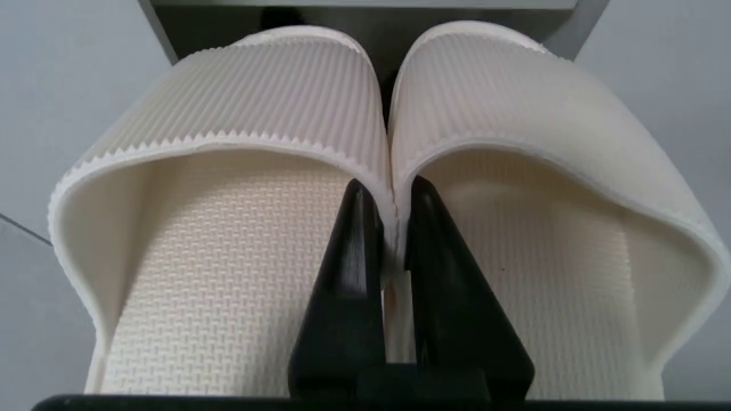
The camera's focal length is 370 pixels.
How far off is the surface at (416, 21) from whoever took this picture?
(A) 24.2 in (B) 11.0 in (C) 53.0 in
(B)
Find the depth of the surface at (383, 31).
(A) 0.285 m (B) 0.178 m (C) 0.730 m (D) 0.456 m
(A)
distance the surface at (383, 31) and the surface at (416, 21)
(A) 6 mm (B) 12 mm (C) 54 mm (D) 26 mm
(D)
